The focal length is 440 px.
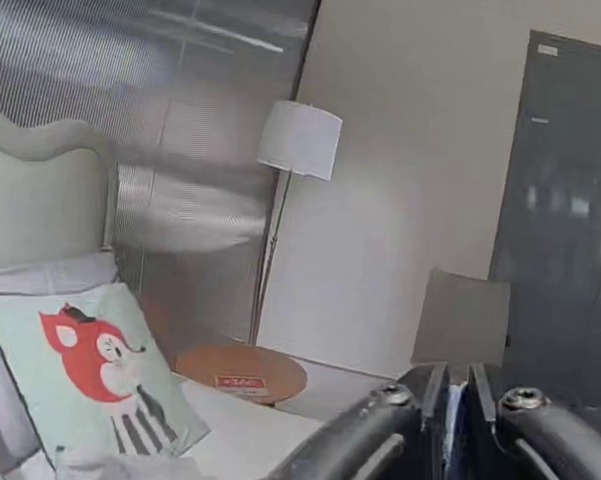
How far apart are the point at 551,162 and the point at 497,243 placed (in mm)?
591

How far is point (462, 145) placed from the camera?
2.425m

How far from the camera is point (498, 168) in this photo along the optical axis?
2.367 m

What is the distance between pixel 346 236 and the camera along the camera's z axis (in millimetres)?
2668

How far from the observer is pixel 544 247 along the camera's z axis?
2.317 m

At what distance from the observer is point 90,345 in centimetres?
84.1

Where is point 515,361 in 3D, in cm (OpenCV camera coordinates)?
(125.4, 78.2, 242.6)

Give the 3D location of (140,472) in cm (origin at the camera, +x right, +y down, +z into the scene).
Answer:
(-32.5, 41.9, 74.5)

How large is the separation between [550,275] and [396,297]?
93.6 cm

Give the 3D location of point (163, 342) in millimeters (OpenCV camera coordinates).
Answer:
(-597, 430, 1856)

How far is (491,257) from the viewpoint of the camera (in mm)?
2423

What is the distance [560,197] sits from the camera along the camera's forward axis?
7.415 ft

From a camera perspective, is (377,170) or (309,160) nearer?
(309,160)

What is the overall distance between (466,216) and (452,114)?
0.620 m

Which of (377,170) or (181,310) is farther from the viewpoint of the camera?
(377,170)

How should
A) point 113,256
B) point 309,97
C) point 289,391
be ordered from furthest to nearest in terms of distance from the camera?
point 309,97 → point 289,391 → point 113,256

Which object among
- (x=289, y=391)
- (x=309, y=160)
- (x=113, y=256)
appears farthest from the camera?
(x=309, y=160)

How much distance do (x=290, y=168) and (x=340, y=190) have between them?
0.777 metres

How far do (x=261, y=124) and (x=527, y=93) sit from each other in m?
1.574

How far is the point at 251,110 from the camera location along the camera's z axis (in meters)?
2.262

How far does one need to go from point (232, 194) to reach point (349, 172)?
75.9cm

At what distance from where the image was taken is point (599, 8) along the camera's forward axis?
2054 millimetres
